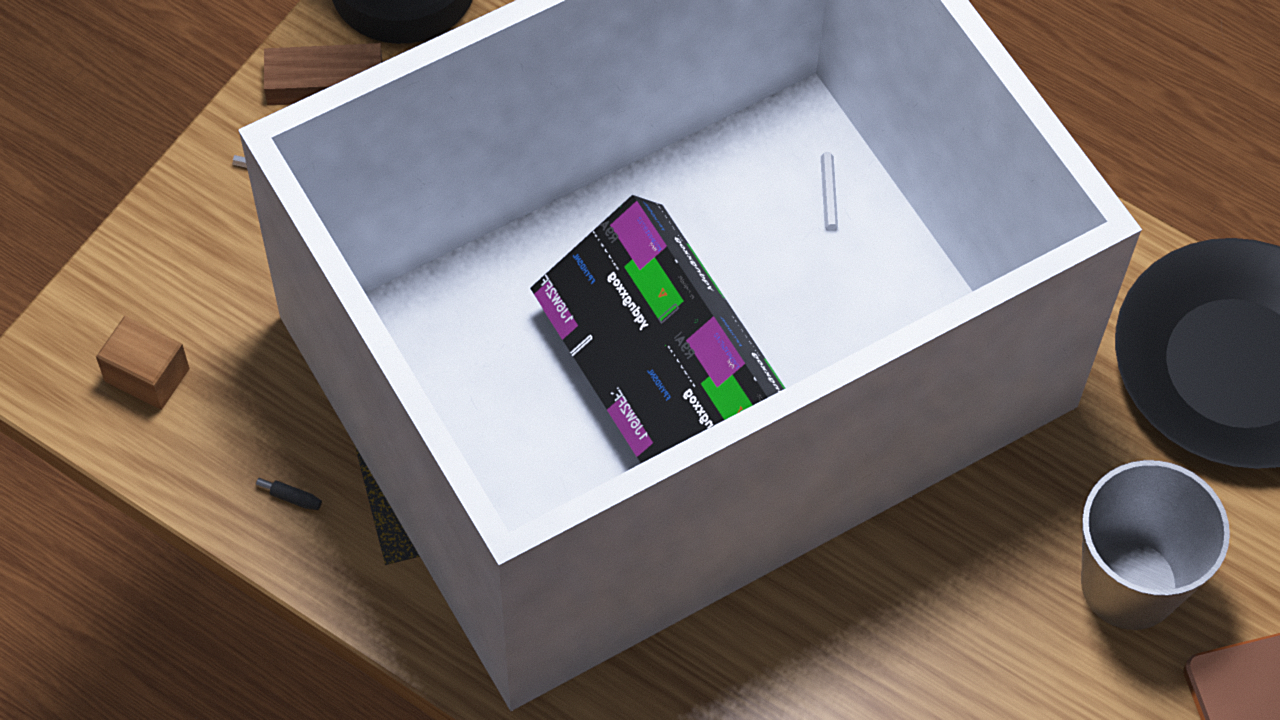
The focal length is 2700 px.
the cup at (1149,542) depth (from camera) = 1.6 m
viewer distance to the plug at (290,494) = 1.6 m
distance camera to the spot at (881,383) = 1.5 m
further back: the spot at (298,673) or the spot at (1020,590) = The spot at (298,673)
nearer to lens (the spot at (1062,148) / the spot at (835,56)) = The spot at (1062,148)
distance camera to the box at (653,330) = 1.6 m
